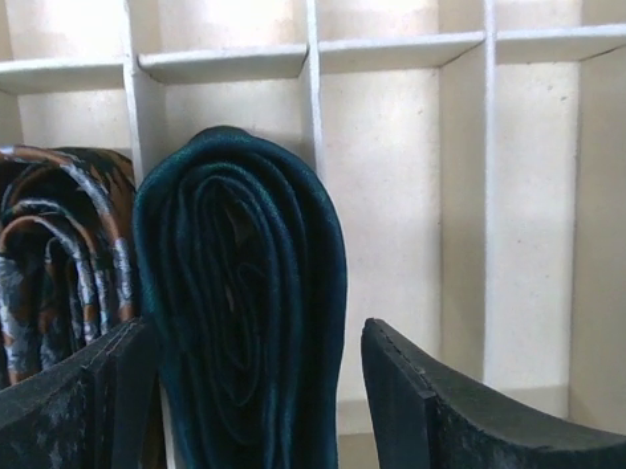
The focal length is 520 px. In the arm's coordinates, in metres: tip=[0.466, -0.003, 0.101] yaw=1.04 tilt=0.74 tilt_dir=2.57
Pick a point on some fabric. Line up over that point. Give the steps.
Fabric: pixel (238, 236)
Where the gripper would land: (257, 305)
Error right in the image ≈ -0.007 m
Error up in the image ≈ 0.024 m
Image right, in the arm's axes = (cos(yaw), sin(yaw)) = (cos(1.04), sin(1.04)) = (0.506, 0.862)
Image up, in the arm's axes = (-sin(yaw), cos(yaw)) = (-0.862, 0.506)
Move = error right × image right + error up × image up = -0.007 × (0.506, 0.862) + 0.024 × (-0.862, 0.506) = (-0.024, 0.006) m
Target = tip + move = (0.466, -0.003) + (-0.024, 0.006) = (0.442, 0.003) m
Distance to move = √((-0.024)² + 0.006²) = 0.025 m
Lined up before moving (within 0.02 m)? 0.025 ≥ 0.02, so no
